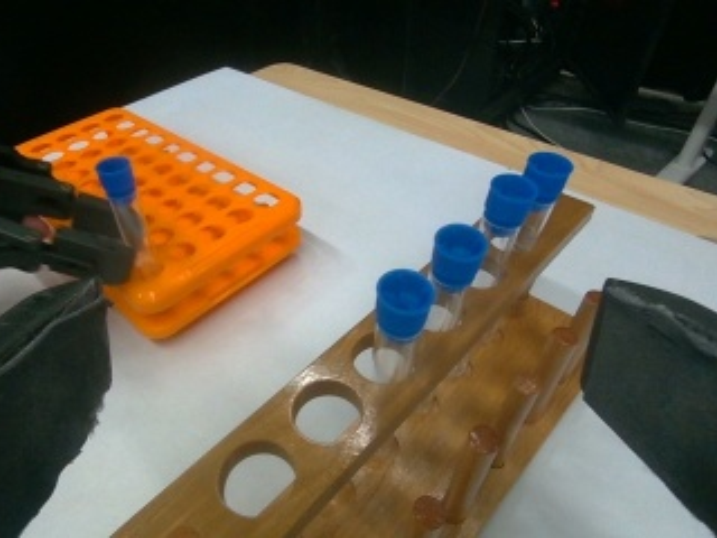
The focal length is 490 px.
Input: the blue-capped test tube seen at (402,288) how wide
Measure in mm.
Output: 13 mm
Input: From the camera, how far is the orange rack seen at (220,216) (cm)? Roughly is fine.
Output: 31 cm
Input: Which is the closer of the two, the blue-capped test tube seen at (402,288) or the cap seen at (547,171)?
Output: the blue-capped test tube
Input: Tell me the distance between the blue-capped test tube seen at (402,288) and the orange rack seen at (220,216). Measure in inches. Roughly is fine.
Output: 7 in
